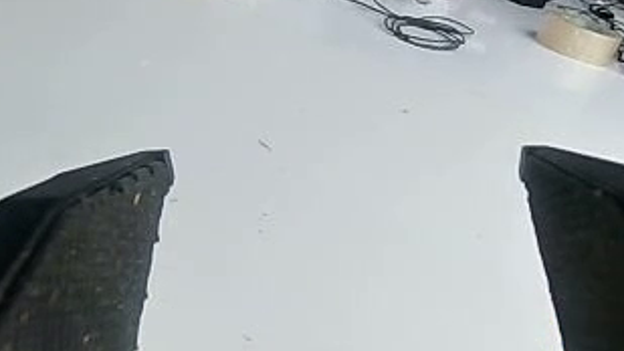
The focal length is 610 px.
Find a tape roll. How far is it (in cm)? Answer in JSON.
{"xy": [578, 37], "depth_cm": 86.3}
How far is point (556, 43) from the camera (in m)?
0.88
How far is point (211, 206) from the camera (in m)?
0.31
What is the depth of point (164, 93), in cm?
39.9
